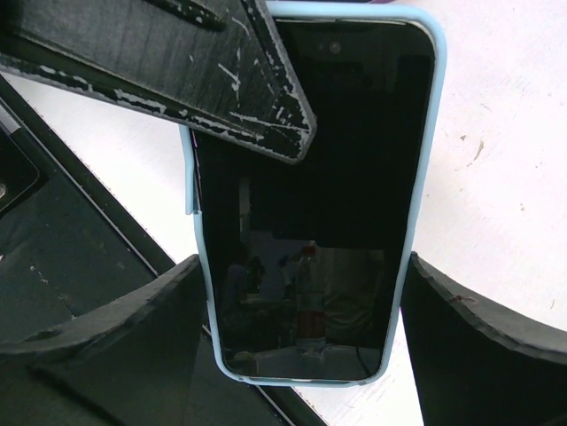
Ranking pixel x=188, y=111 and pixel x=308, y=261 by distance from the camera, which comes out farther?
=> Pixel x=308, y=261.
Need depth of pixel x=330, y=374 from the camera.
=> 15.2 cm.
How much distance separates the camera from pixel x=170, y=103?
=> 9.0 cm.
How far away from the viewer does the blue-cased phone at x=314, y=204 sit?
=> 12.3 cm.
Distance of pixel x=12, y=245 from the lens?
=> 32.1 cm.
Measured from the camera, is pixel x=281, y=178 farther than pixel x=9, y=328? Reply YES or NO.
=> NO.
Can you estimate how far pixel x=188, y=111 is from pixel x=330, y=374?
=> 11.5 cm.
